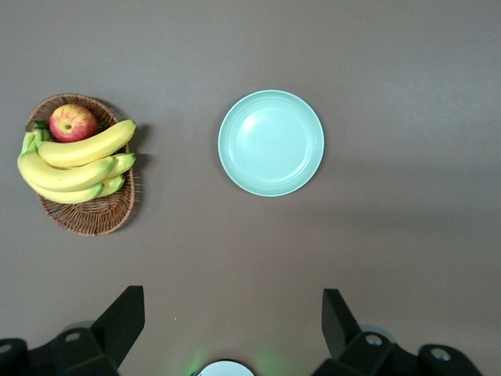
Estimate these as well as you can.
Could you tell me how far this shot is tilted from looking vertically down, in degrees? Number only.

13

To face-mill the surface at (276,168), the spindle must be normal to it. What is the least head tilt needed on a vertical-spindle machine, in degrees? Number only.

6

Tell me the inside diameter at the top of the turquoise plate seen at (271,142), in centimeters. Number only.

18.7

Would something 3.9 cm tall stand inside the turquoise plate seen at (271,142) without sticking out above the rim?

no

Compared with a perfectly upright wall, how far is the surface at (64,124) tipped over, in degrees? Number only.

84

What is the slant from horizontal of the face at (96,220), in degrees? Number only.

29

